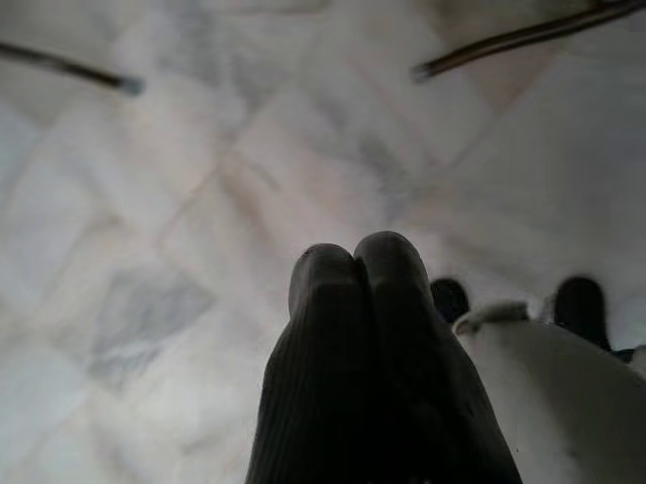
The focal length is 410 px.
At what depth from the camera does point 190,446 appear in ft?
2.24

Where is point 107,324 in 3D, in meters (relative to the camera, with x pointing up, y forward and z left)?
(-0.138, 0.696, 0.368)

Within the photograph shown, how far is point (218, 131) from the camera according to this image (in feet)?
2.18

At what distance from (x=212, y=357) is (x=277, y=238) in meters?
0.22

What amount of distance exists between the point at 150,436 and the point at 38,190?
497mm

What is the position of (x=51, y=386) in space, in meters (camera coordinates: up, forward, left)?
(-0.253, 0.724, 0.481)

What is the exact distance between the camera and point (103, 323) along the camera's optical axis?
0.70 metres

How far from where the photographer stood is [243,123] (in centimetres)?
65.4

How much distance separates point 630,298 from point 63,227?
0.92 metres

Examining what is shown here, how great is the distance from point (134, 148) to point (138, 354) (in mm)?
352

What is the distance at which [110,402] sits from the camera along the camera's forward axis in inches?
27.61

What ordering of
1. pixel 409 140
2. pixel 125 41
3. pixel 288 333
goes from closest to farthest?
pixel 288 333
pixel 409 140
pixel 125 41

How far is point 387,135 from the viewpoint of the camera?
62.8 centimetres

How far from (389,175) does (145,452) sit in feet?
2.00

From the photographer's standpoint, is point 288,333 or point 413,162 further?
point 413,162

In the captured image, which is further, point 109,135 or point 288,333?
point 109,135

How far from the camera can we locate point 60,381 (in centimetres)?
72.0

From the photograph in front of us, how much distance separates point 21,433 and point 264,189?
62.6 centimetres

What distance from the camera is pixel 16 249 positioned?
75.8cm

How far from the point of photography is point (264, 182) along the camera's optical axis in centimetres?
64.9

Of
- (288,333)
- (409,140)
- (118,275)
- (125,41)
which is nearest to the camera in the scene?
(288,333)

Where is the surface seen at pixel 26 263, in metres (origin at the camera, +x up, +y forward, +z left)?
(-0.038, 0.747, 0.542)

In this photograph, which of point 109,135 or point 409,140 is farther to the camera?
point 109,135
